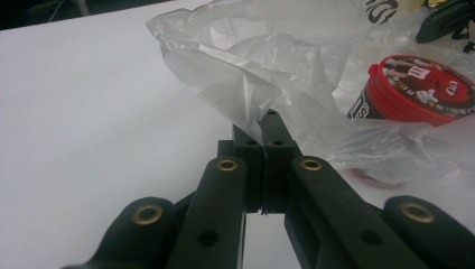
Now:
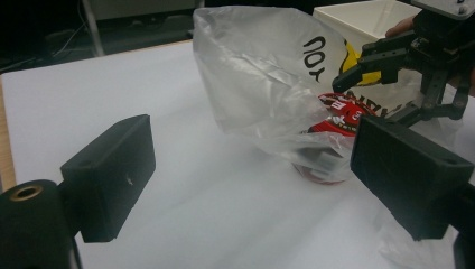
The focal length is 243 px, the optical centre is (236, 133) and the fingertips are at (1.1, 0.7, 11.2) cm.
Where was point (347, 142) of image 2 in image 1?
[439, 136]
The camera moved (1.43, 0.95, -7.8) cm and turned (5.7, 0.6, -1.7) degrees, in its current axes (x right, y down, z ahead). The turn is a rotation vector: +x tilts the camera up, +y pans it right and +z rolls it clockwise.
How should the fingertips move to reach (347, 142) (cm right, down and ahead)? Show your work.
Match in image 1: (439, 136)
Lens distortion: small
Without the rotation = (439, 136) rotated by (-5.7, -0.6, 1.7) degrees = (436, 166)
Shift in x = 436 - 347 = 89 px
Pixels from centre = 436 - 236 = 200 px
Depth = (focal length × move right - pixels from centre × move ahead) / shift = (243 × 1.43 - 200 × (-7.8)) / 89 = (347.49 - (-1560)) / 89 = 1907.49 / 89 = 21.4 cm
Right of the camera = (x - centre x) × depth / focal length = (347 - 236) × 21.4 / 243 = 9.8 cm
Down from the camera = (y - centre y) × depth / focal length = (142 - 133) × 21.4 / 243 = 0.8 cm
From the fingertips = (right, down, depth) - fingertips = (9.8, 0.8, 21.4) - (1.1, 0.7, 11.2) = (8.7, 0.1, 10.2) cm
Between the fingers? no
